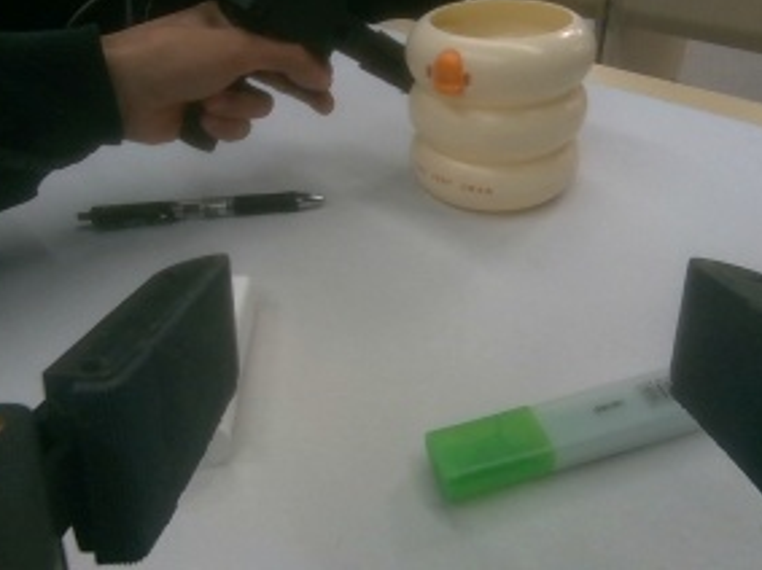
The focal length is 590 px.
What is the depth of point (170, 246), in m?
0.328
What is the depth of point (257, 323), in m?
0.276
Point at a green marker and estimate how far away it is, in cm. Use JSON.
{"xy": [558, 434], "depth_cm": 20.3}
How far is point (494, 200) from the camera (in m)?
0.328
